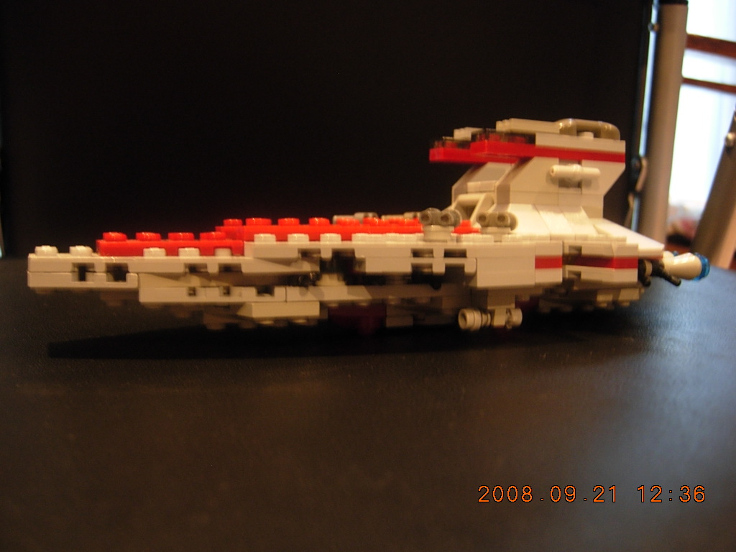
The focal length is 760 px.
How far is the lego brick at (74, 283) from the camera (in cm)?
17.4
